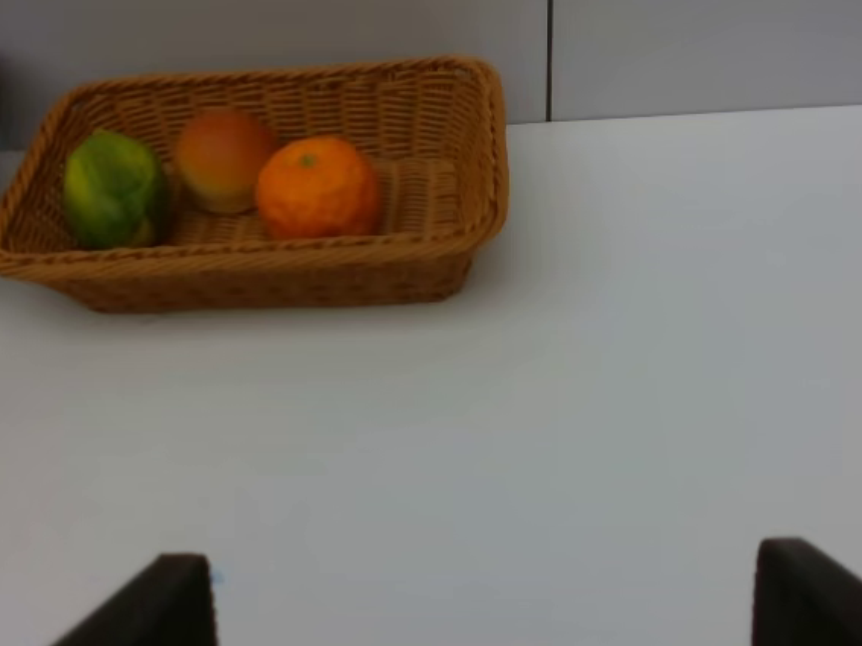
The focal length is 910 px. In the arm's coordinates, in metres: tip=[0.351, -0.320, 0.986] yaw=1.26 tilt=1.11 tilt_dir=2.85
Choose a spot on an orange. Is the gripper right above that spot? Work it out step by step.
Orange: pixel (318, 189)
Where the gripper would land: below the picture
Gap right in the picture ~ -0.089 m
Gap up in the picture ~ 0.373 m
Picture right, in the arm's axes = (cos(yaw), sin(yaw)) = (cos(1.26), sin(1.26)) = (0.306, 0.952)
Picture up, in the arm's axes = (-sin(yaw), cos(yaw)) = (-0.952, 0.306)
Move = gap right * picture right + gap up * picture up = -0.089 * (0.306, 0.952) + 0.373 * (-0.952, 0.306) = (-0.382, 0.029) m
New position = tip + move = (0.351, -0.320) + (-0.382, 0.029) = (-0.031, -0.291) m
Length of the move = sqrt((-0.382)**2 + 0.029**2) = 0.383 m
Lined up (within 0.02 m)? 0.383 >= 0.02, so no
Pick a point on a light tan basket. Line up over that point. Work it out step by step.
Light tan basket: pixel (269, 272)
Where the gripper would land: below the picture
Gap right in the picture ~ -0.114 m
Gap up in the picture ~ 0.317 m
Picture right, in the arm's axes = (cos(yaw), sin(yaw)) = (cos(1.26), sin(1.26)) = (0.306, 0.952)
Picture up, in the arm's axes = (-sin(yaw), cos(yaw)) = (-0.952, 0.306)
Move = gap right * picture right + gap up * picture up = -0.114 * (0.306, 0.952) + 0.317 * (-0.952, 0.306) = (-0.337, -0.012) m
New position = tip + move = (0.351, -0.320) + (-0.337, -0.012) = (0.014, -0.332) m
Length of the move = sqrt((-0.337)**2 + (-0.012)**2) = 0.337 m
Lined up before the move (within 0.02 m)? 0.337 >= 0.02, so no
